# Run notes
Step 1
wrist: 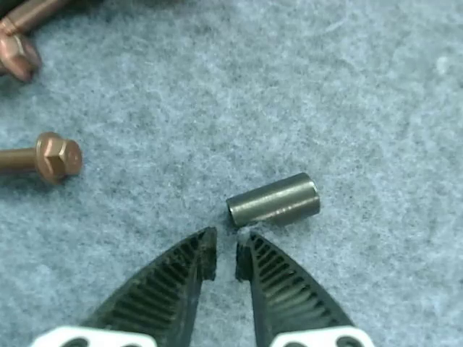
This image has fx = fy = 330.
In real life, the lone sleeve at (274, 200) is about 0.035 m long.
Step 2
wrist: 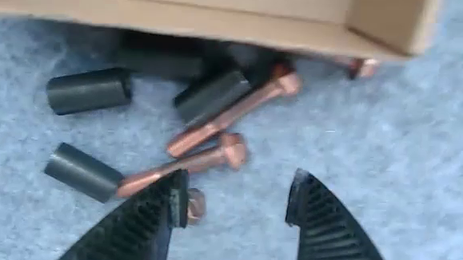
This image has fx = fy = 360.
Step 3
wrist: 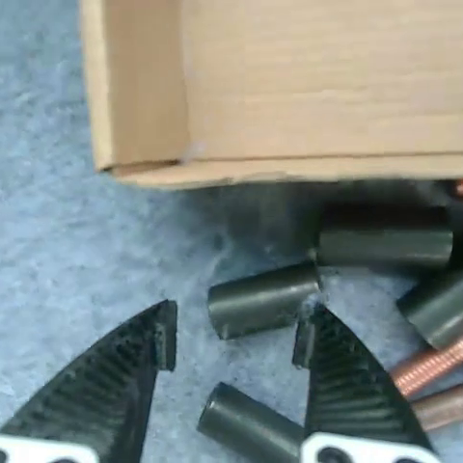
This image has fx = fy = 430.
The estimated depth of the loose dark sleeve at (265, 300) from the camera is 0.129 m.
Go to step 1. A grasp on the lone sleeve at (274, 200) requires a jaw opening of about 0.017 m.
